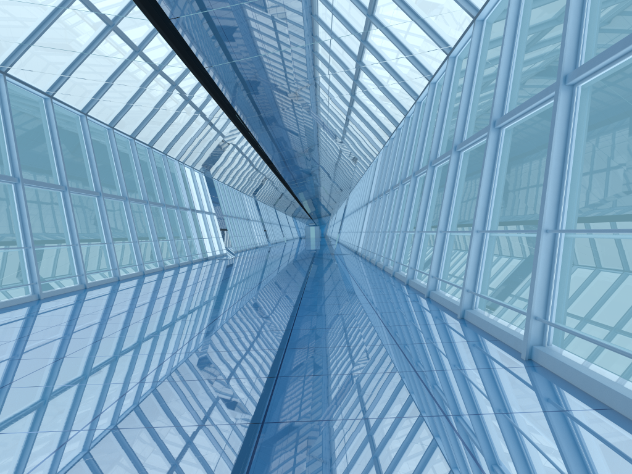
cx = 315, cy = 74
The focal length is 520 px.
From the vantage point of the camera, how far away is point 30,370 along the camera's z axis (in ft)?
14.2

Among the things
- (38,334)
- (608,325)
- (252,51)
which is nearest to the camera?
(38,334)

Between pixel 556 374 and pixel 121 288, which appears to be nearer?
pixel 556 374

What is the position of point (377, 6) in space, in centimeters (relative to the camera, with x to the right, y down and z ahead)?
(89, -98, 755)

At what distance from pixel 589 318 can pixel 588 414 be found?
31.0 metres

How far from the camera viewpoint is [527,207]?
85.3 feet

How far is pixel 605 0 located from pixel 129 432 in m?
45.5

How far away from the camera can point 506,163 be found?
1031 inches

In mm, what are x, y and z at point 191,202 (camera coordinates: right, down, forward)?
(-9642, 9921, 40515)

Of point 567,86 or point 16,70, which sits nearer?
point 567,86

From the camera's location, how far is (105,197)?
1460 centimetres

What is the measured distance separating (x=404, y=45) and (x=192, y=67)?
3846 millimetres

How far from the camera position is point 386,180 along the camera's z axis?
59.7 ft

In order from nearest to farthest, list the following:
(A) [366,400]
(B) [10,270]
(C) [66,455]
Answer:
(C) [66,455] < (A) [366,400] < (B) [10,270]

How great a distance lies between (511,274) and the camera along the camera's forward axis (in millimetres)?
23447

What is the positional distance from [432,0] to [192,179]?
19469 millimetres

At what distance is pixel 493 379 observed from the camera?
3.53 meters

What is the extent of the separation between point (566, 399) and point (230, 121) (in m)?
9.85

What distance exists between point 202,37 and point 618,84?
38.0m

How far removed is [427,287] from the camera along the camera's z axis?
25.9ft

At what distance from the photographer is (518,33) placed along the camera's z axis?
5521cm

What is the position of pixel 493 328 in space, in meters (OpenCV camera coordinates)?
(1.68, 2.41, 4.96)

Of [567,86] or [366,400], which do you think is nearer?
[366,400]
